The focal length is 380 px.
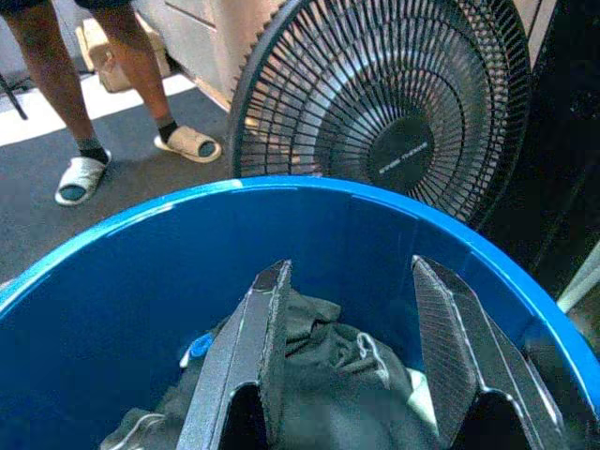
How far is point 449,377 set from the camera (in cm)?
8.0

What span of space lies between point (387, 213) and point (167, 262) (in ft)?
0.52

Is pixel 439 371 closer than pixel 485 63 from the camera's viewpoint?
Yes

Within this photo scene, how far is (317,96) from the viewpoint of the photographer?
32.1 centimetres

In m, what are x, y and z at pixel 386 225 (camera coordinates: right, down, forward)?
(0.054, -0.002, 0.261)

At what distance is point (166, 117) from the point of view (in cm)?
123.1

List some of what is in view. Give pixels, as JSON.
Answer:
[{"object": "dark clothes", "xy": [328, 376]}]

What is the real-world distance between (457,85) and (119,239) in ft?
1.13

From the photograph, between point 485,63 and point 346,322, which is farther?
point 485,63

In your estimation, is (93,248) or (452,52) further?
(452,52)

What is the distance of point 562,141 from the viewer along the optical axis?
441 mm

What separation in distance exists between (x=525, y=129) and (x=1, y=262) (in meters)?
1.16

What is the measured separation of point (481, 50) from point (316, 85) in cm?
19.1

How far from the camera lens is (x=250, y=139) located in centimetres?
31.4

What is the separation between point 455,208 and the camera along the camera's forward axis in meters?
0.47

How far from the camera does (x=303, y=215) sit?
281 millimetres

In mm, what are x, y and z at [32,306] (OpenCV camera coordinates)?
(-153, 43, 215)

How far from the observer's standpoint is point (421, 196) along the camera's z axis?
42.7 cm
